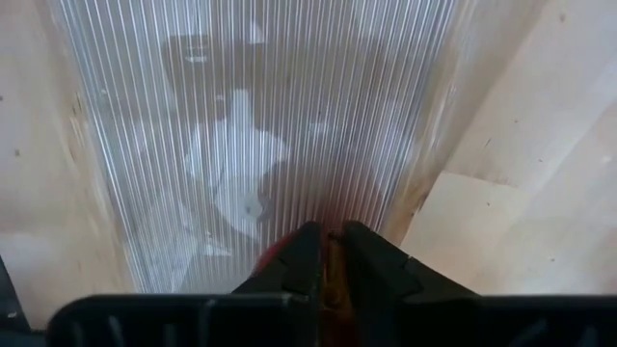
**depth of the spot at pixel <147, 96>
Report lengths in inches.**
I'd estimate 3.9 inches.

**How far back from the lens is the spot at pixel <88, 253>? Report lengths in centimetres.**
13.8 centimetres from the camera.

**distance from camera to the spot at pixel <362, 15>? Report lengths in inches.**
The spot at pixel <362, 15> sits about 3.5 inches away.

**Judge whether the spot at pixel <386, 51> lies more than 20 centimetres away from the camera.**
No

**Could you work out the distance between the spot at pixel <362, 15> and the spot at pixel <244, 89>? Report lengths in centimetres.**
The distance is about 4.1 centimetres.

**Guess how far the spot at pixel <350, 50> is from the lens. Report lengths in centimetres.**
Approximately 9.5 centimetres.

